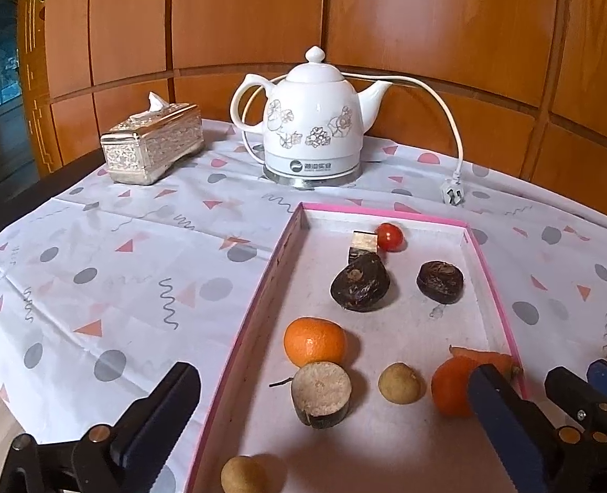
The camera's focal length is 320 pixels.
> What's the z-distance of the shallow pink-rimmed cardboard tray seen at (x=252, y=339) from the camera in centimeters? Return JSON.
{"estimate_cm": 22.1}
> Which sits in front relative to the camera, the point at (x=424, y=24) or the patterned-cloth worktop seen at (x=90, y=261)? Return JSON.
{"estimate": "patterned-cloth worktop seen at (x=90, y=261)"}
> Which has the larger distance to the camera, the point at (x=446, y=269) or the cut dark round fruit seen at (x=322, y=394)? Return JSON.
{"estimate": "point at (x=446, y=269)"}
